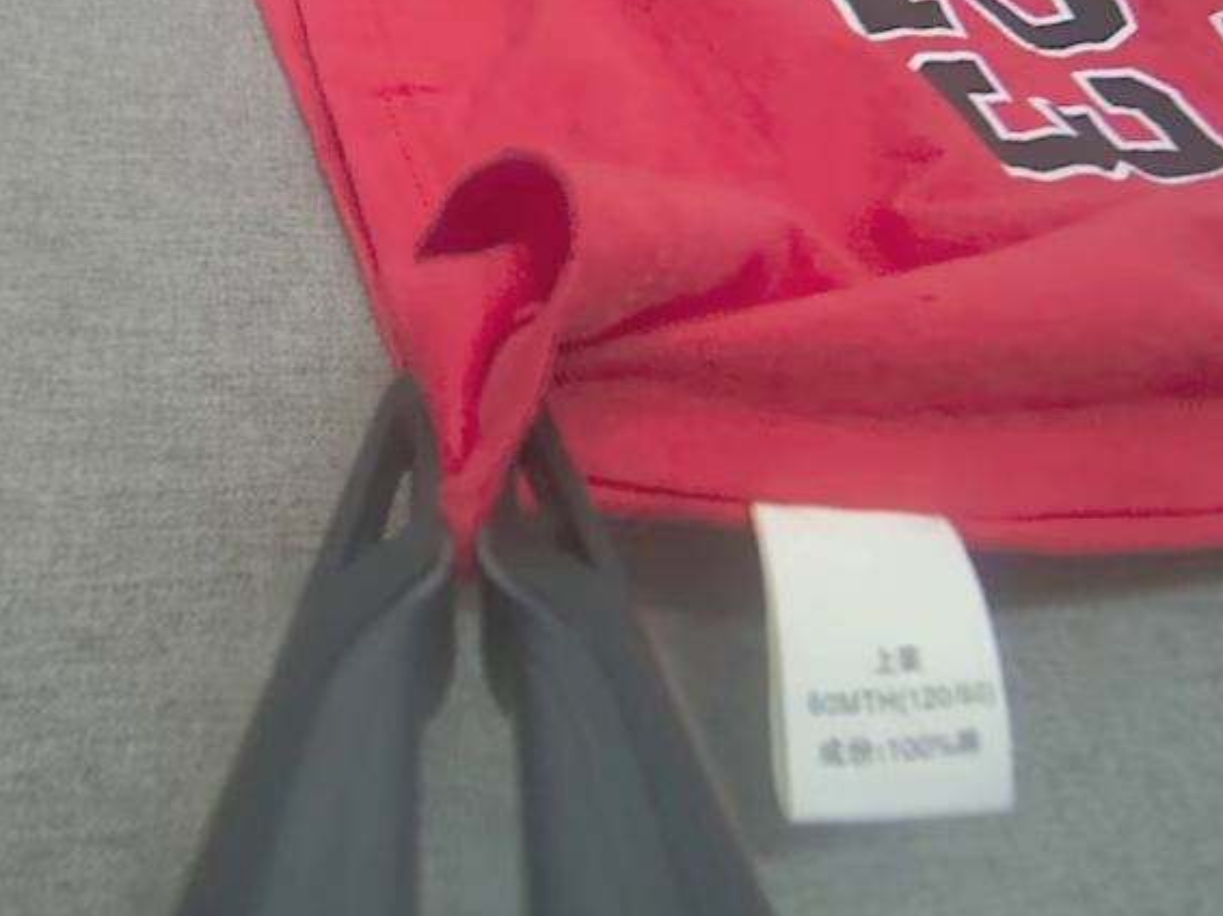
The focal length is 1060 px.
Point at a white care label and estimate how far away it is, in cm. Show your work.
Pixel: (889, 709)
Endpoints: (872, 513), (898, 817)
Apparent span = sqrt((898 - 872)**2 + (817 - 513)**2) = 305 px
Actual span ~ 3.1 cm
Depth = focal length * actual span / apparent span = 1060 * 3.1 / 305 = 10.8 cm
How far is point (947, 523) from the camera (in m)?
0.118
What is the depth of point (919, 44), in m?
0.230
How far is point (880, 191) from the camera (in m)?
0.184
